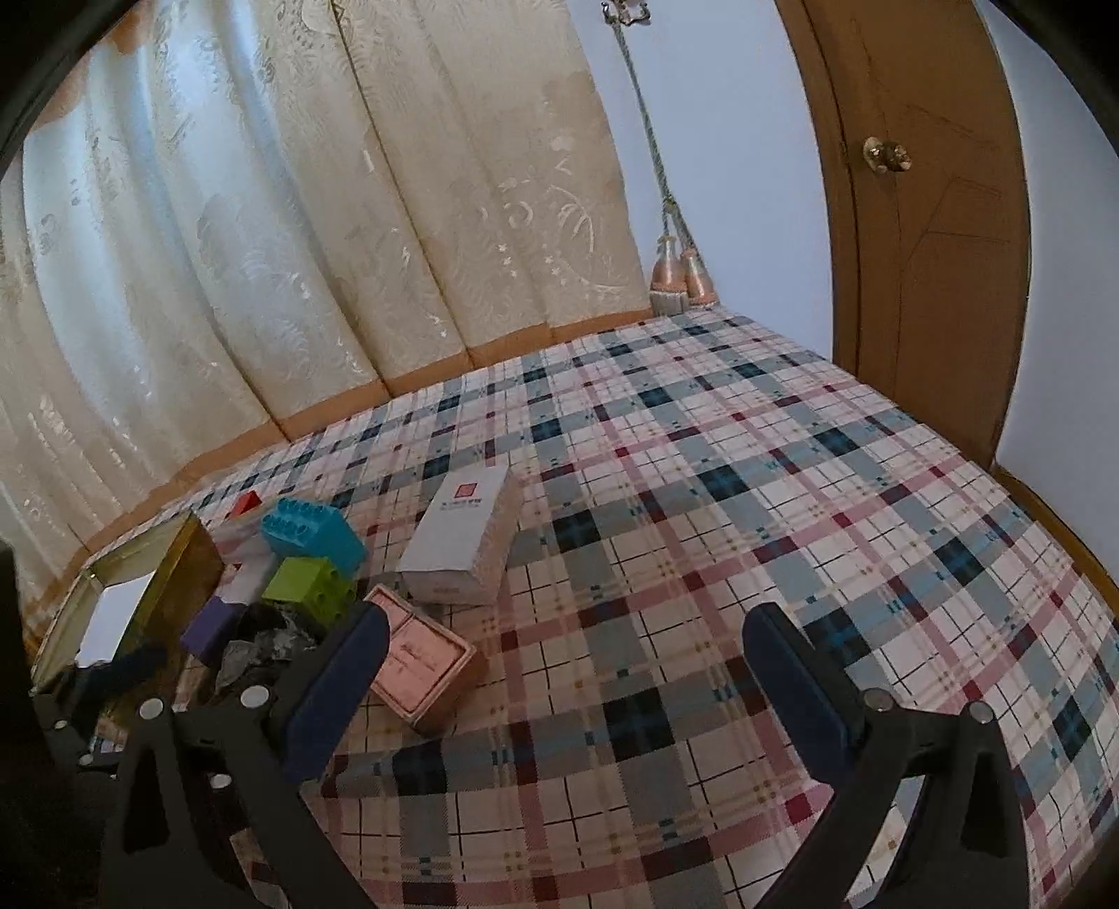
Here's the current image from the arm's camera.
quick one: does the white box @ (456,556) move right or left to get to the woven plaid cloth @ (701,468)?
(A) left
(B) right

B

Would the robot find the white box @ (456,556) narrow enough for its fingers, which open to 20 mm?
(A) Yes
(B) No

B

